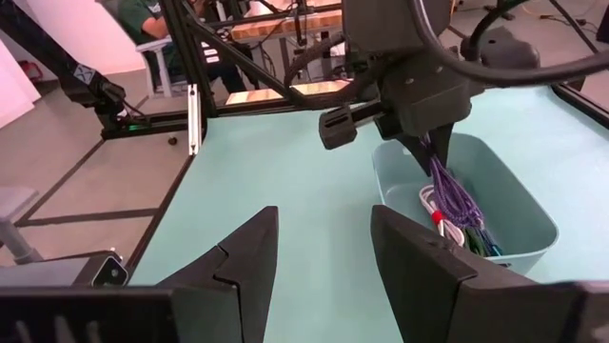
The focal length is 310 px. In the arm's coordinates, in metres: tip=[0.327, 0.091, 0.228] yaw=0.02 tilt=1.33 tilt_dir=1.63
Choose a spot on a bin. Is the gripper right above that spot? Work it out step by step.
Bin: pixel (533, 224)
Spot straight below the gripper: below the picture
Gap right in the picture ≈ 0.191 m
Gap up in the picture ≈ 0.139 m
Picture right, in the arm's axes = (cos(yaw), sin(yaw)) = (cos(0.02), sin(0.02)) = (1.000, 0.020)
Picture up, in the arm's axes = (-sin(yaw), cos(yaw)) = (-0.020, 1.000)
Move = gap right * picture right + gap up * picture up = 0.191 * (1.000, 0.020) + 0.139 * (-0.020, 1.000) = (0.188, 0.143) m
Goal = tip + move = (0.327, 0.091) + (0.188, 0.143) = (0.515, 0.234) m
Length of the move = sqrt(0.188^2 + 0.143^2) = 0.236 m
Lined up (within 0.02 m)? 0.236 >= 0.02, so no
